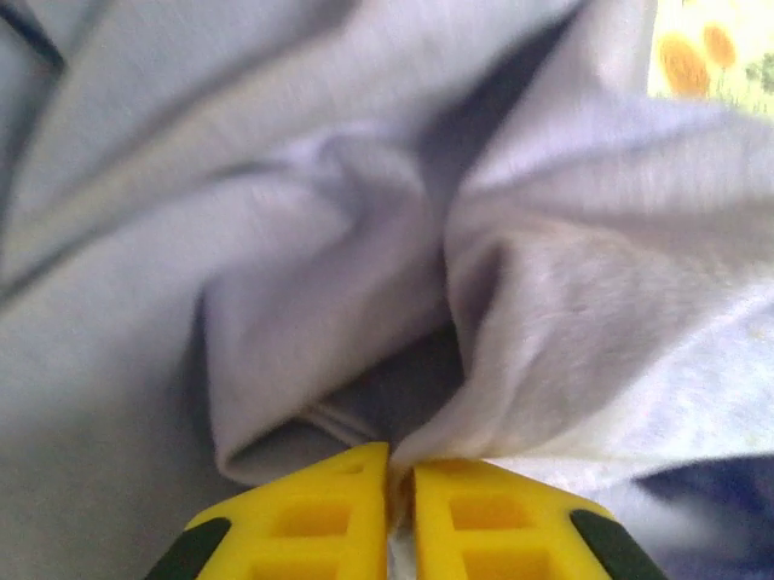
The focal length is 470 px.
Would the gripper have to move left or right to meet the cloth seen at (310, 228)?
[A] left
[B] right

[A] left

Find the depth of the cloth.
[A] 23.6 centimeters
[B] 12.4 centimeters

[B] 12.4 centimeters

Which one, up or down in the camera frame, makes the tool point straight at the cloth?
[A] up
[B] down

[A] up

